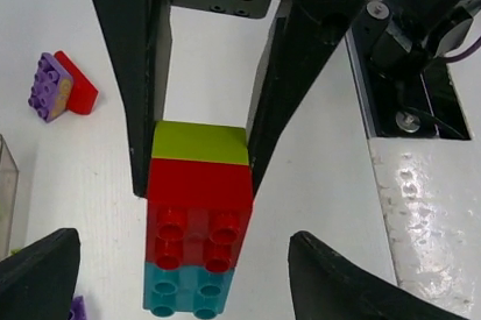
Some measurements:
How wide do my fingers need to spread to hold the purple brick at pixel x=50, y=91 in centimeters? No need to be exact. Return JSON. Answer: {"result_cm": 3}
What length does the lime brick at pixel x=179, y=141 have in centimeters? No need to be exact. Return JSON. Answer: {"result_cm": 3}
Can you tell how far the purple brick at pixel x=50, y=91 is from the camera in centimeters? No need to be exact. Return JSON. Answer: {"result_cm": 42}
